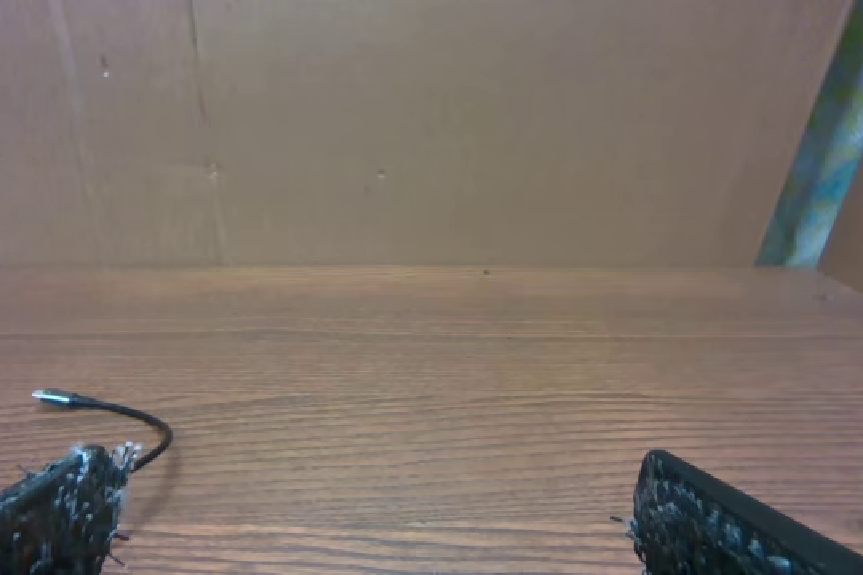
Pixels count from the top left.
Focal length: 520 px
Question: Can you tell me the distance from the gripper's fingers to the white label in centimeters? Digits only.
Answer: not visible

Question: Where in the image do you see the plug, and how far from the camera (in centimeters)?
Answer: [55, 396], 39.7 cm

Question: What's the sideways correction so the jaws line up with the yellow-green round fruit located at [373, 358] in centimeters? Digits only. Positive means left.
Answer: not visible

